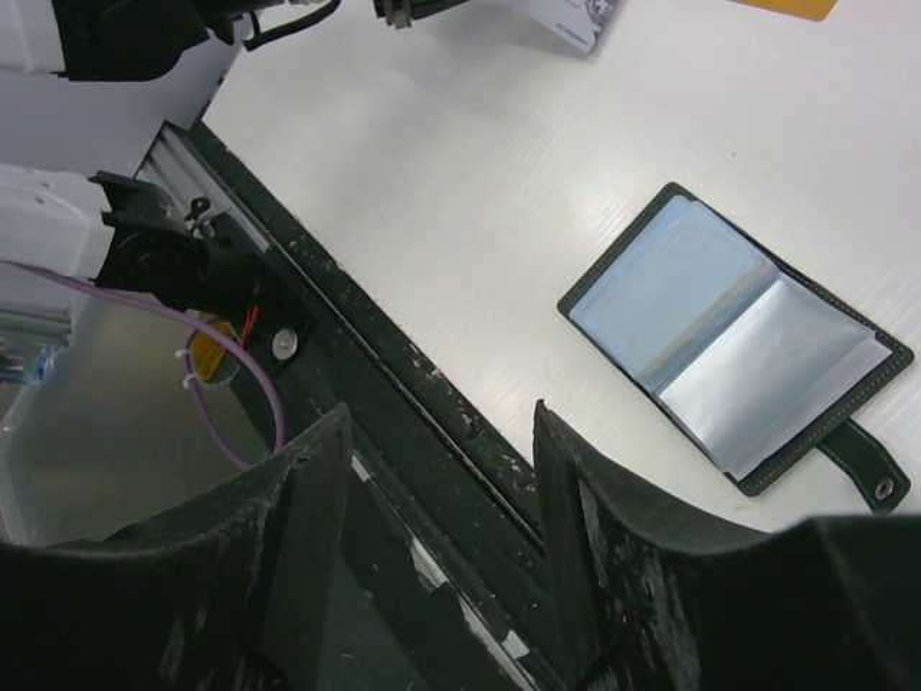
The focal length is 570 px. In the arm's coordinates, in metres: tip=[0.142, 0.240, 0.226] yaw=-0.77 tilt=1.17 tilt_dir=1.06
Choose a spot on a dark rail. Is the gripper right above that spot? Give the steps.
Dark rail: at (418, 432)
Going straight down, the gripper lands at: (646, 451)
Offset right in the image ≈ -0.163 m
Offset up in the image ≈ 0.020 m
Image right, in the arm's axes = (cos(yaw), sin(yaw)) = (cos(-0.77), sin(-0.77)) = (0.718, -0.696)
Image up, in the arm's axes = (-sin(yaw), cos(yaw)) = (0.696, 0.718)
Move = offset right × image right + offset up × image up = -0.163 × (0.718, -0.696) + 0.020 × (0.696, 0.718) = (-0.103, 0.128) m
Target = tip + move = (0.142, 0.240) + (-0.103, 0.128) = (0.039, 0.368) m
Length of the move = √((-0.103)² + 0.128²) = 0.164 m
Lined up (within 0.02 m)? 0.164 ≥ 0.02, so no
